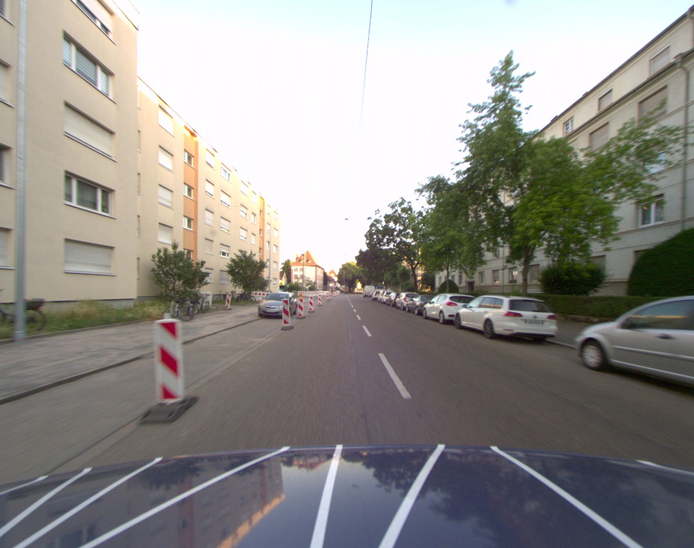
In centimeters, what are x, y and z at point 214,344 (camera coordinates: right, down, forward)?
(-419, 222, 923)

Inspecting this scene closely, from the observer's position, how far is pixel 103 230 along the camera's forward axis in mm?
13805

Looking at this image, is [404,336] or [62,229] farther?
[62,229]

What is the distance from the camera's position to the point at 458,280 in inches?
1857

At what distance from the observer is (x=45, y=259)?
11.2 m

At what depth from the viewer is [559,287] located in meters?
18.4

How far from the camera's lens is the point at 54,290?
451 inches

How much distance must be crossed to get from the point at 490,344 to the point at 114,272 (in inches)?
656

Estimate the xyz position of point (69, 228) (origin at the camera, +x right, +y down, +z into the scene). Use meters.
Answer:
(-11.34, -1.86, 12.19)

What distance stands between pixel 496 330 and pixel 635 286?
7.65 meters

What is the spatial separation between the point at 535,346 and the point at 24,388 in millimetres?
12036

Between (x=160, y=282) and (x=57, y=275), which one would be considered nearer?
(x=57, y=275)

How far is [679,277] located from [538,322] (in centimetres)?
662

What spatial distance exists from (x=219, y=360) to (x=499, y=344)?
26.7 ft

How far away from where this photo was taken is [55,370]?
5629 mm

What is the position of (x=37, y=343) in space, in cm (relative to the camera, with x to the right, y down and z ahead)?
(-851, 190, 793)

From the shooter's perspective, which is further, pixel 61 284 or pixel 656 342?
pixel 61 284

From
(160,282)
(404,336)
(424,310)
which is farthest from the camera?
(160,282)

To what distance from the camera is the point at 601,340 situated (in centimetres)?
564

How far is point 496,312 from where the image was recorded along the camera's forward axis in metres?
9.44

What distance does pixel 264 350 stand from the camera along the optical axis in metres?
8.55

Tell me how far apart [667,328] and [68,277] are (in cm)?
1790

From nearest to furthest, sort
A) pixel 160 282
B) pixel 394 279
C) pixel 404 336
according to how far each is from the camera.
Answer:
pixel 404 336 → pixel 160 282 → pixel 394 279
